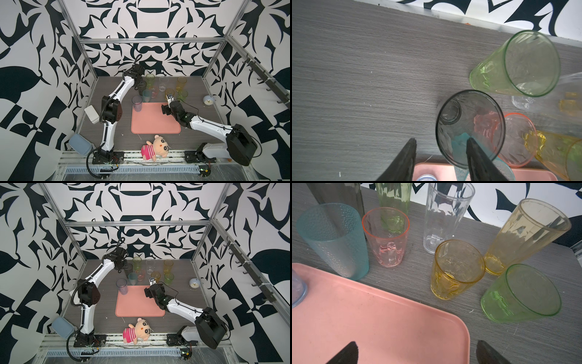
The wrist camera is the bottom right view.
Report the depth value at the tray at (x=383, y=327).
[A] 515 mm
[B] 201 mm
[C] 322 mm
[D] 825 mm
B
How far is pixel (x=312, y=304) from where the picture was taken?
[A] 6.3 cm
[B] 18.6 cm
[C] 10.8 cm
B
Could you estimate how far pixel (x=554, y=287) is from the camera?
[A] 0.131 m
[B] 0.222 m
B
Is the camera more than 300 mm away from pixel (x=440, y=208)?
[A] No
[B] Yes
A
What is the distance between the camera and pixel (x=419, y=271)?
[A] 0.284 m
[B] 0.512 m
A
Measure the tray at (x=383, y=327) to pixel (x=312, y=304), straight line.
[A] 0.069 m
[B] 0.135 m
B
